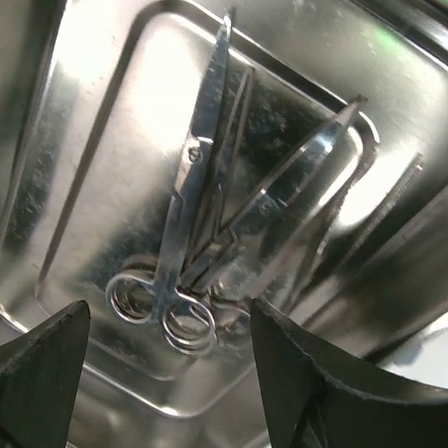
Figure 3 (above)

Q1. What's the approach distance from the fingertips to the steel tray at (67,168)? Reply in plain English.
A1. Depth-wise, along the approach, the steel tray at (67,168) lies in front of the fingers by 52 millimeters.

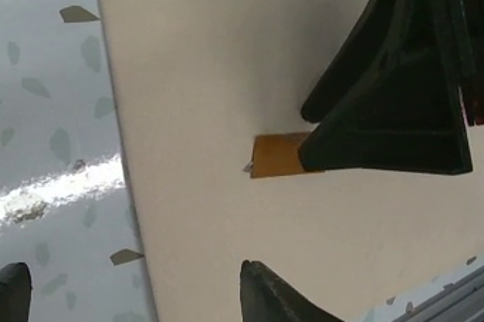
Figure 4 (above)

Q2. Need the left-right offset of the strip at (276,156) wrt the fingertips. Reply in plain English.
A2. The horizontal offset in the image from the tool tip to the strip at (276,156) is 71 millimeters right.

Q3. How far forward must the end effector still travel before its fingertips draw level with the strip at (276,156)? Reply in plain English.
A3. Looking down the gripper's axis, the fingertips are behind the strip at (276,156) by 137 millimeters.

